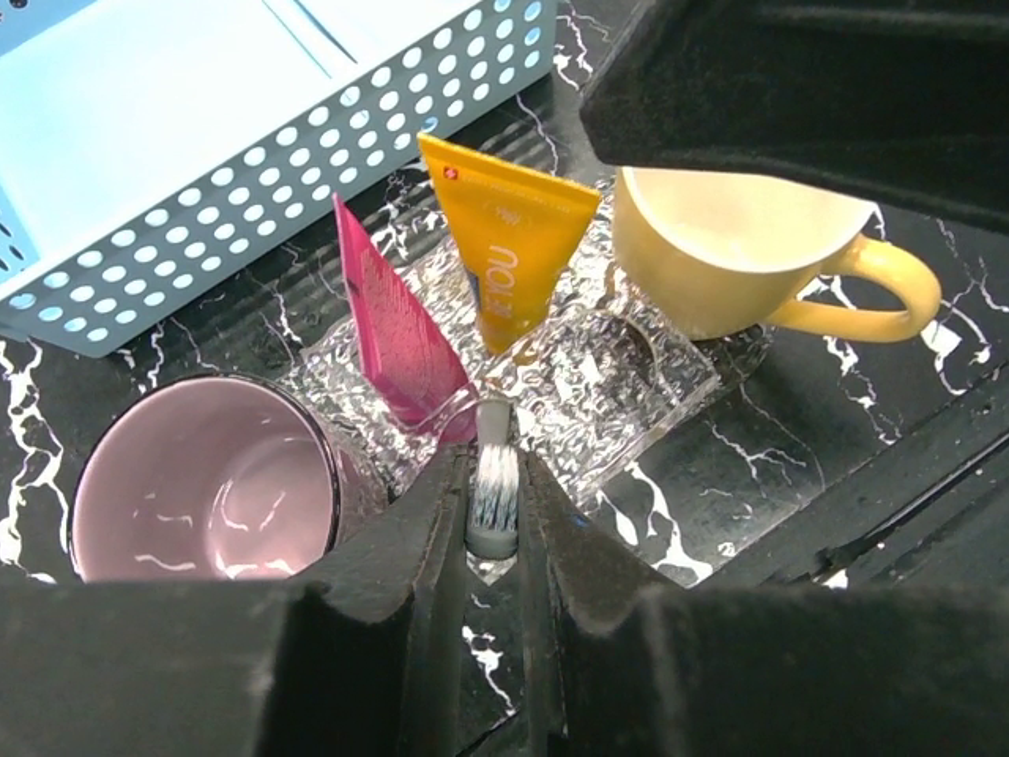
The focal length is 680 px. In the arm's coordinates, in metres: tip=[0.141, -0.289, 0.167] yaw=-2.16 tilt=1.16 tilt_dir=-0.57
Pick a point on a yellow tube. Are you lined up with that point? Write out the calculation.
Yellow tube: pixel (521, 212)
Where the gripper would land if lowered straight down: (490, 466)
Gap right in the image ≈ 0.007 m
Gap up in the image ≈ 0.065 m
Image right, in the arm's axes = (cos(yaw), sin(yaw)) = (cos(-2.16), sin(-2.16)) = (-0.556, -0.831)
Image up, in the arm's axes = (-sin(yaw), cos(yaw)) = (0.831, -0.556)
Move = gap right · image right + gap up · image up = 0.007 · (-0.556, -0.831) + 0.065 · (0.831, -0.556) = (0.050, -0.042) m
New position = tip + move = (0.141, -0.289) + (0.050, -0.042) = (0.191, -0.331) m
Length of the move = √(0.050² + (-0.042)²) = 0.065 m
Lined up (within 0.02 m)? 0.065 ≥ 0.02, so no
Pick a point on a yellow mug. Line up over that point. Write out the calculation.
Yellow mug: pixel (724, 237)
Where the gripper would land if lowered straight down: (490, 466)
Gap right in the image ≈ 0.068 m
Gap up in the image ≈ 0.075 m
Image right, in the arm's axes = (cos(yaw), sin(yaw)) = (cos(-2.16), sin(-2.16)) = (-0.556, -0.831)
Image up, in the arm's axes = (-sin(yaw), cos(yaw)) = (0.831, -0.556)
Move = gap right · image right + gap up · image up = 0.068 · (-0.556, -0.831) + 0.075 · (0.831, -0.556) = (0.025, -0.098) m
New position = tip + move = (0.141, -0.289) + (0.025, -0.098) = (0.166, -0.387) m
Length of the move = √(0.025² + (-0.098)²) = 0.101 m
Lined up already (within 0.02 m)? 0.101 ≥ 0.02, so no
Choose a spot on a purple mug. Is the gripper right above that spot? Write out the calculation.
Purple mug: pixel (223, 489)
Where the gripper would land if lowered straight down: (490, 466)
Gap right in the image ≈ -0.125 m
Gap up in the image ≈ 0.015 m, ignoring height (the point only appears below the landing spot because of the viewpoint)
Image right, in the arm's axes = (cos(yaw), sin(yaw)) = (cos(-2.16), sin(-2.16)) = (-0.556, -0.831)
Image up, in the arm's axes = (-sin(yaw), cos(yaw)) = (0.831, -0.556)
Move = gap right · image right + gap up · image up = -0.125 · (-0.556, -0.831) + 0.015 · (0.831, -0.556) = (0.082, 0.096) m
New position = tip + move = (0.141, -0.289) + (0.082, 0.096) = (0.223, -0.193) m
Length of the move = √(0.082² + 0.096²) = 0.126 m
Lined up (within 0.02 m)? 0.126 ≥ 0.02, so no
